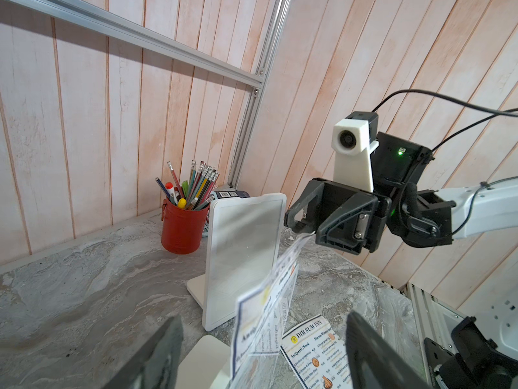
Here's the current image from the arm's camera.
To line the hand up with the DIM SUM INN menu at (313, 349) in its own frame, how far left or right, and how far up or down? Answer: 9.4 cm right / 33.3 cm down
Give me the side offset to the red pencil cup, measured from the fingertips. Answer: 16.8 cm left
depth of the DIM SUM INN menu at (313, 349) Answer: 40.9 cm
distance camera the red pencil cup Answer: 46.0 cm
